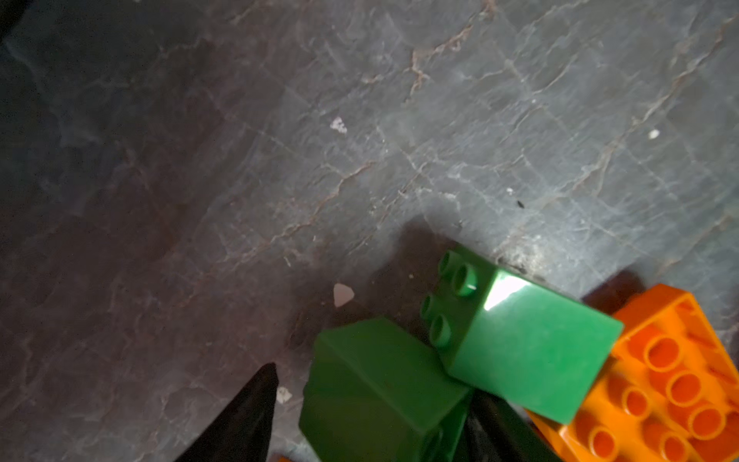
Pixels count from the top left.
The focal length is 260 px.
How far is point (96,270) away from point (393,194), in cm? Answer in JSON.
=> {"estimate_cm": 12.0}
Under 4cm from the camera, point (574,258)? Answer in JSON.
=> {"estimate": false}
For the log: distance between point (584,114) and point (386,286), in cm? Answer in JSON.
=> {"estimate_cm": 9.2}
What is the depth value of point (386,286), in cm? Answer in JSON.
=> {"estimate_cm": 10.2}
Tell me the distance from the viewpoint to point (234,275). Report lengths in cm. Answer in JSON.
=> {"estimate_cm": 10.2}
Please compute the straight-line distance between point (574,258) and point (234,275). Report lengths in cm. Answer in JSON.
=> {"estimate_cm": 13.1}
Depth estimate for point (96,270), please. Report lengths in cm. Answer in JSON.
=> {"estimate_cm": 10.2}
